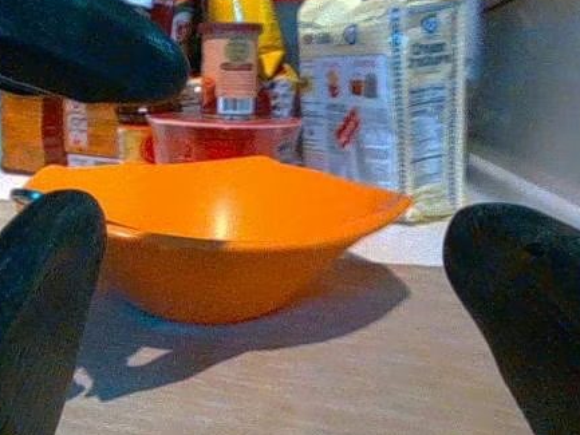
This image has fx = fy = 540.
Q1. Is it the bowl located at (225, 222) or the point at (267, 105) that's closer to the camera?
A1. The bowl located at (225, 222)

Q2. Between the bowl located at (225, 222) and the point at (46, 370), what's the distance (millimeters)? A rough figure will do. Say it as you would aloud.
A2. Two hundred seventy-five millimetres

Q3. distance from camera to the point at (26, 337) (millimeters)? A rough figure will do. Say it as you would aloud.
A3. Sixty-five millimetres

